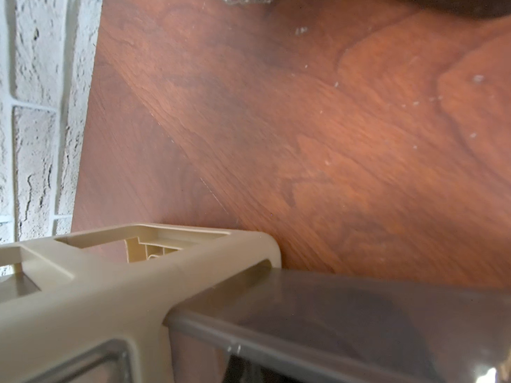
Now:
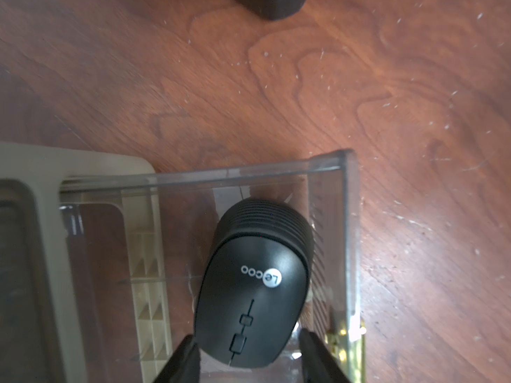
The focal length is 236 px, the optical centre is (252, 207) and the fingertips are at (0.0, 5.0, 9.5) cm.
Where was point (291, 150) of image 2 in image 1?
out of view
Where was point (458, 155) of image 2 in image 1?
out of view
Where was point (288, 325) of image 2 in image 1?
out of view
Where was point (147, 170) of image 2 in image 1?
[269, 251]
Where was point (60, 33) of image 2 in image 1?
[207, 101]
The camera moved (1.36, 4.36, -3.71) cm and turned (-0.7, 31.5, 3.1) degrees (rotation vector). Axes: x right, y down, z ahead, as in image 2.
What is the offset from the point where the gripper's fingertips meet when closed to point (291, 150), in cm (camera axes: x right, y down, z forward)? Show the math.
Same point in image 1: out of view, so can't triangulate
Estimated depth ≈ 15.4 cm
Right of the camera ≈ 2.5 cm
Down from the camera ≈ -3.5 cm
Offset = (right, down, depth) − fingertips = (2.5, -3.5, 15.4) − (0.0, 5.0, 9.5) = (2.5, -8.5, 5.9) cm
Between the fingers? no
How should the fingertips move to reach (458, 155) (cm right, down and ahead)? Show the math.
Same point in image 1: out of view, so can't triangulate
Estimated depth ≈ 14.5 cm
Right of the camera ≈ 12.7 cm
Down from the camera ≈ -3.0 cm
Offset = (right, down, depth) − fingertips = (12.7, -3.0, 14.5) − (0.0, 5.0, 9.5) = (12.7, -8.0, 5.0) cm
Between the fingers? no
